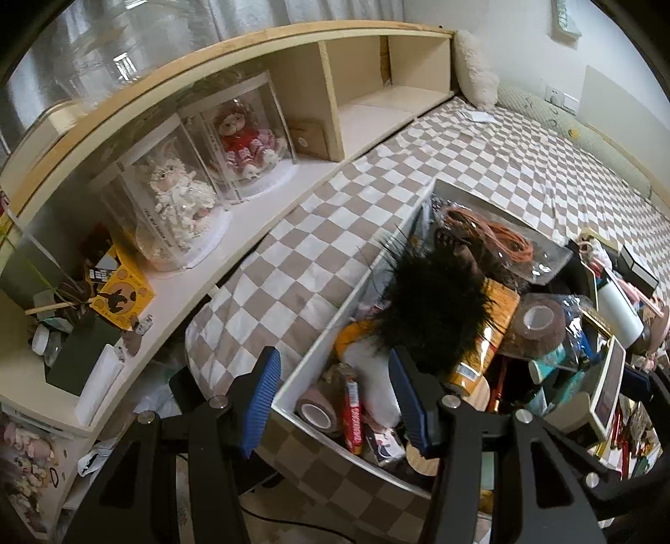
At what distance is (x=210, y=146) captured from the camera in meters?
0.33

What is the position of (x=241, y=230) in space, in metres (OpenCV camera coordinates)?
(-0.147, -0.092, 0.391)

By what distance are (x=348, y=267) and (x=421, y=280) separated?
19.5 centimetres

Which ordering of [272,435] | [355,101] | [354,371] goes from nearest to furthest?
[354,371], [272,435], [355,101]

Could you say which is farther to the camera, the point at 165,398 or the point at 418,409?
the point at 165,398

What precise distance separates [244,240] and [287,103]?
0.27m

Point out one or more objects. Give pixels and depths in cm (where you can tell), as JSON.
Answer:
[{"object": "white-walled container", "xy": [369, 268]}, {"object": "orange box", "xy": [496, 318], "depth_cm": 17.7}, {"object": "black feather tuft", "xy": [436, 310], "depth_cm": 15.6}, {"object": "bagged orange cord", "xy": [490, 234]}, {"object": "yellow box", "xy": [122, 293], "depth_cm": 29.0}, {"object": "wooden shelf", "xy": [293, 50]}]

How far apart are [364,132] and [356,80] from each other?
1.170 ft

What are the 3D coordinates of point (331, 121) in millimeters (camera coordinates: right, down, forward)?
(-2, -289, 380)

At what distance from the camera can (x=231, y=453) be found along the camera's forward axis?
61 millimetres

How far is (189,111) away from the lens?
27.3 centimetres

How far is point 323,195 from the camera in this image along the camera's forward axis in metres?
0.44

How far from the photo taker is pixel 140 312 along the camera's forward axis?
32.7cm

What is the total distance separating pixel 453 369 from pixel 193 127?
0.45 metres

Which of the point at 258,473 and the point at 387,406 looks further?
the point at 258,473

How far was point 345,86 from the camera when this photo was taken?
63.8cm

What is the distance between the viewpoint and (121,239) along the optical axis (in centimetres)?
32.6

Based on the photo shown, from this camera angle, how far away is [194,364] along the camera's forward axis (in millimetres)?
317
